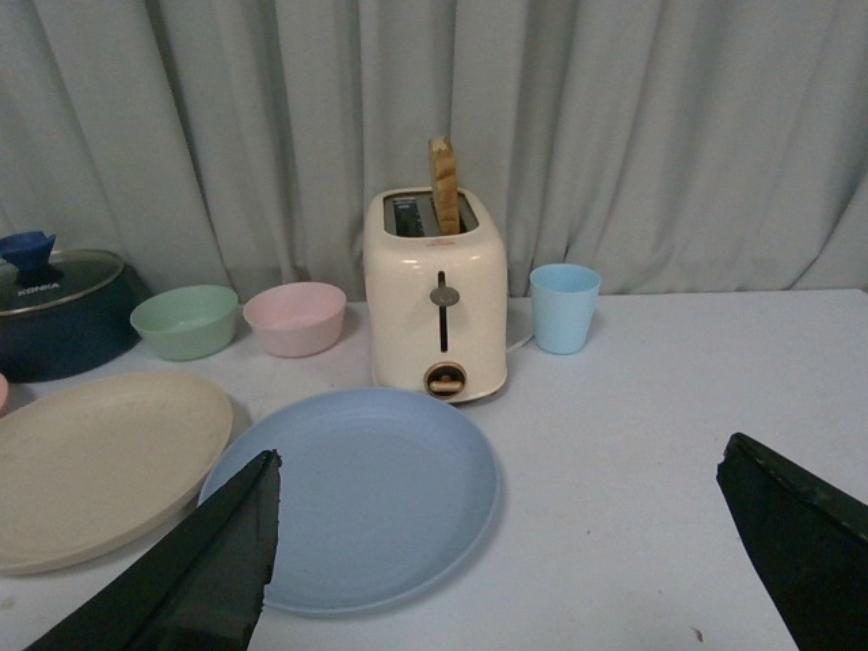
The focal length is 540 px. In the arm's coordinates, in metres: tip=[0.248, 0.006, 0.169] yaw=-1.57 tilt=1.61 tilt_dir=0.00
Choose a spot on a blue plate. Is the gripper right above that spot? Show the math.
Blue plate: at (389, 484)
Where the gripper would land: below the picture
Error right in the picture ≈ -0.052 m
Error up in the picture ≈ 0.258 m
Picture right, in the arm's axes = (cos(yaw), sin(yaw)) = (cos(-1.57), sin(-1.57)) = (0.001, -1.000)
Picture up, in the arm's axes = (-sin(yaw), cos(yaw)) = (1.000, 0.001)
Move = error right * picture right + error up * picture up = -0.052 * (0.001, -1.000) + 0.258 * (1.000, 0.001) = (0.258, 0.052) m
Goal = tip + move = (0.248, 0.006) + (0.258, 0.052) = (0.506, 0.058) m
Distance to move = sqrt(0.258^2 + 0.052^2) = 0.263 m
Lined up (within 0.02 m)? 0.263 >= 0.02, so no
